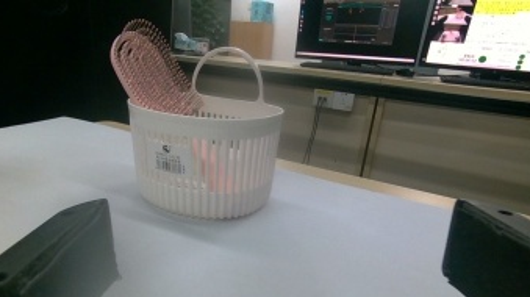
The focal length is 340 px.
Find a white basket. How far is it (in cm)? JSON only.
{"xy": [204, 153], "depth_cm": 29.8}
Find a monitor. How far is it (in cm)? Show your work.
Location: (354, 32)
Endpoints: (297, 32), (422, 32)
Apparent size = 422 − 297 = 125 px
Actual size ≈ 59.6 cm
Distance = focal length × actual size / apparent size = 340 × 59.6 / 125 = 162.1 cm
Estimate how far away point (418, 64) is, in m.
1.558
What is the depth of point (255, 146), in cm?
31.0
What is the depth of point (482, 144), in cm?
129.8
